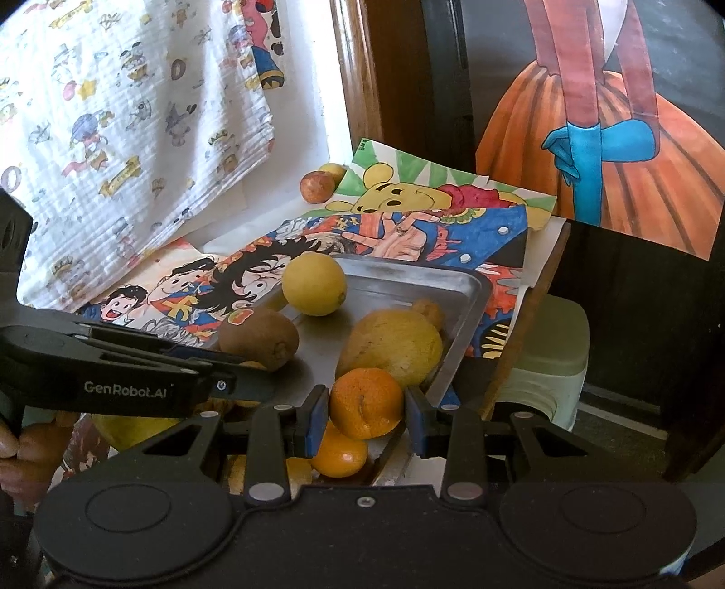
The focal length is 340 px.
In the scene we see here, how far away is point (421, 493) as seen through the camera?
0.056 meters

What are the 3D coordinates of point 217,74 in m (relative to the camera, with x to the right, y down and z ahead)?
(-0.233, -0.374, 0.397)

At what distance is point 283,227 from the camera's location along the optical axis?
1.690 ft

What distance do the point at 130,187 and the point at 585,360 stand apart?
81.7 centimetres

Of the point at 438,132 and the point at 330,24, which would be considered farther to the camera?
the point at 438,132

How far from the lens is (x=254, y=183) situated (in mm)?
562

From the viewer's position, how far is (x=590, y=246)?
0.634m

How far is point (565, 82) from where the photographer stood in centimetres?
46.8

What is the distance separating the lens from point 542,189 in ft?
2.098

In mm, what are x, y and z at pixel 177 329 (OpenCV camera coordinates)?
(-200, 17, 320)

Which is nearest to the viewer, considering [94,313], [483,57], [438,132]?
[94,313]

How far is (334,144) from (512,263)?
0.513 m

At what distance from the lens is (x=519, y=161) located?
2.098ft

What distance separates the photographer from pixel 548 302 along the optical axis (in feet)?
2.231

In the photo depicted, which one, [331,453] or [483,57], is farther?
[483,57]

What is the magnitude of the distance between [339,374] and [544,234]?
350 millimetres

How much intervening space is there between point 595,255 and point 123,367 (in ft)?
2.710

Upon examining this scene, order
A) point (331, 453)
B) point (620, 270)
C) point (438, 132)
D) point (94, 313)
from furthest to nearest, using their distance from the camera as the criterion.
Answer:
point (438, 132)
point (620, 270)
point (94, 313)
point (331, 453)

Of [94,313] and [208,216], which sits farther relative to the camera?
[208,216]

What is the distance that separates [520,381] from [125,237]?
0.719 meters

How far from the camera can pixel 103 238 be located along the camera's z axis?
0.354m

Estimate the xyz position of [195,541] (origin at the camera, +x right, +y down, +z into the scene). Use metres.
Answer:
(-0.027, 0.036, 0.039)

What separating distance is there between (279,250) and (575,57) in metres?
0.670
